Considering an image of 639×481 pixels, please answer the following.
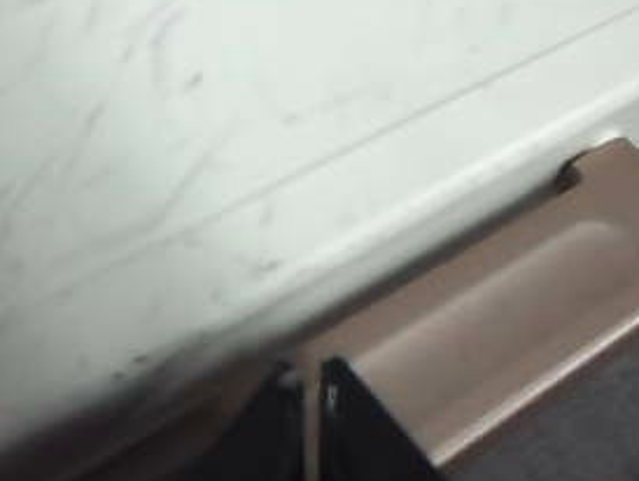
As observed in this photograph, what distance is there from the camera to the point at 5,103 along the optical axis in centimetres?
13.8

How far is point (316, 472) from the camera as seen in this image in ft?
0.357

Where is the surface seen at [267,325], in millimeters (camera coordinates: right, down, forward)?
(-7, 11, 136)

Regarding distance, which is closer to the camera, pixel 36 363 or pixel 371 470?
pixel 371 470

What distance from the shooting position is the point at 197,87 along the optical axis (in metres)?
0.146

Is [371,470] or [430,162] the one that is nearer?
[371,470]

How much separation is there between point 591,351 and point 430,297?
2.4 centimetres

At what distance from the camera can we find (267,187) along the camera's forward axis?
0.457 ft

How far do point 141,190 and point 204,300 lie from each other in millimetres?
17

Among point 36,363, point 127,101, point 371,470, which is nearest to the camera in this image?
point 371,470

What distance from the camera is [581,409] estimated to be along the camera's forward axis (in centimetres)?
36.4

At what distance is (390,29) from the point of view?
15.8 cm

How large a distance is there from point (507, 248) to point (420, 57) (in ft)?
0.103

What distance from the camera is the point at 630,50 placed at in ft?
0.545

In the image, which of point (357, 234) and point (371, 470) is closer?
point (371, 470)

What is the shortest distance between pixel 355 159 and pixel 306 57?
0.061 ft

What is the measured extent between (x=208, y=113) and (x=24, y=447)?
4.9cm

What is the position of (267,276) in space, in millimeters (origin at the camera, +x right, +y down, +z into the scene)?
(-7, 4, 133)

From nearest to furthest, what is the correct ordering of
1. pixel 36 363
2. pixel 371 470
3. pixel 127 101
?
pixel 371 470 → pixel 36 363 → pixel 127 101

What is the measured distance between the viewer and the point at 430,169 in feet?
0.481

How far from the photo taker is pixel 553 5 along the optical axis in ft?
0.551

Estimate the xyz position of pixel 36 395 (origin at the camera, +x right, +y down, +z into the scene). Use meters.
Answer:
(-0.032, 0.017, 0.120)
